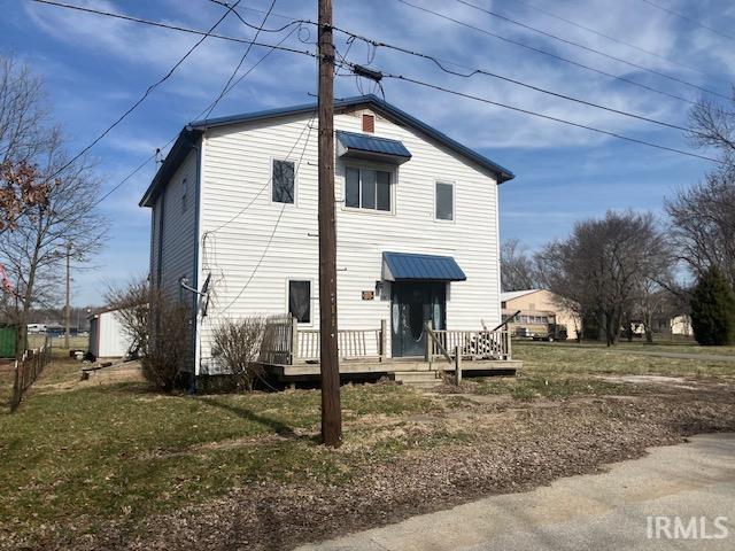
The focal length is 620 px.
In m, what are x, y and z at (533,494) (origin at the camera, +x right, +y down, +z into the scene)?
(1.70, 2.24, 6.38)

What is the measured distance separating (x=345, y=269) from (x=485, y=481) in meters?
10.7

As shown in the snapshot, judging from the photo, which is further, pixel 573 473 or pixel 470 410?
pixel 470 410

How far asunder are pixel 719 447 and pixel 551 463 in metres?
2.81

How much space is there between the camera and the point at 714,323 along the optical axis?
40.2 meters

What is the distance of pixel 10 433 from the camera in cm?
930

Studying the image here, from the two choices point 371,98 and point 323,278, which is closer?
point 323,278

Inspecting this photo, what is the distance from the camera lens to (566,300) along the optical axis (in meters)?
61.5

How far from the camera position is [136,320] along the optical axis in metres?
14.9

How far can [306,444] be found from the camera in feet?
26.6

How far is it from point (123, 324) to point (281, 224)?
466cm

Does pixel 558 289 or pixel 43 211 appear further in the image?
pixel 558 289

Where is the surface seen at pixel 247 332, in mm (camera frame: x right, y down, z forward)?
(-2770, 1312, 14375)

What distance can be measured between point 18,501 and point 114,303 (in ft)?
31.2

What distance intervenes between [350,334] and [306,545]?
38.2 ft

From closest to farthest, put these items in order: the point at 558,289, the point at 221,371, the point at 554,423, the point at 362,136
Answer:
the point at 554,423
the point at 221,371
the point at 362,136
the point at 558,289

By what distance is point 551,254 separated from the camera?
67438 millimetres

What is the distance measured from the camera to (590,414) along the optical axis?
426 inches

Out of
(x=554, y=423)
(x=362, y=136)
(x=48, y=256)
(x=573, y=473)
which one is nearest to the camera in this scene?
(x=573, y=473)

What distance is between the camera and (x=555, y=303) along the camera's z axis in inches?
2849

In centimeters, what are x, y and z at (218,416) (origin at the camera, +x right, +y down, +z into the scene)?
(-256, 242, 1071)

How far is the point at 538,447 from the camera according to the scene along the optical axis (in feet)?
27.4

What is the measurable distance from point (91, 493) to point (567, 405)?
860cm
